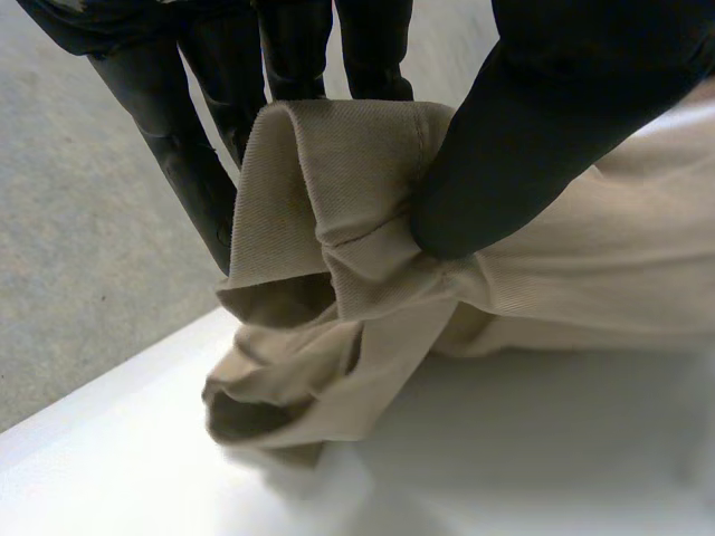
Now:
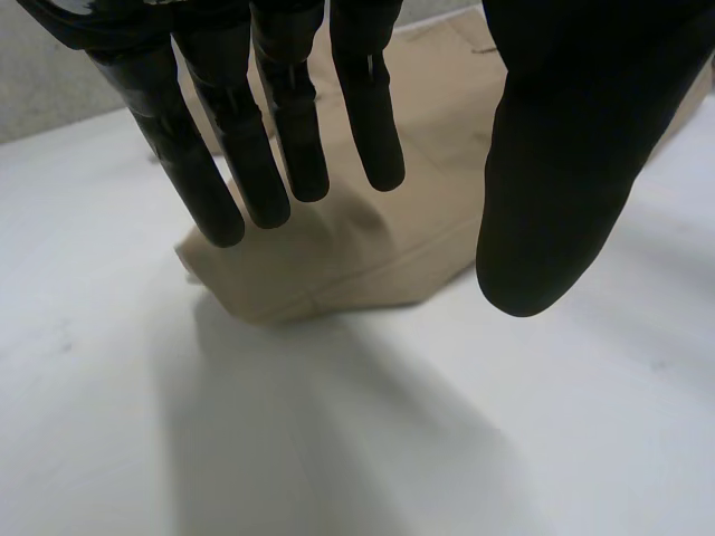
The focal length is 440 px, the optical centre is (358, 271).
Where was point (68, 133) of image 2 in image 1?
[117, 378]
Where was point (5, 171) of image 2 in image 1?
[57, 445]
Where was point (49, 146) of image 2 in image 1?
[100, 401]
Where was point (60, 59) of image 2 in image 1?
[107, 308]
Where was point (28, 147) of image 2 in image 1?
[79, 405]
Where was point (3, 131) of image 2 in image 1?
[55, 389]
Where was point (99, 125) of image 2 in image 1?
[146, 363]
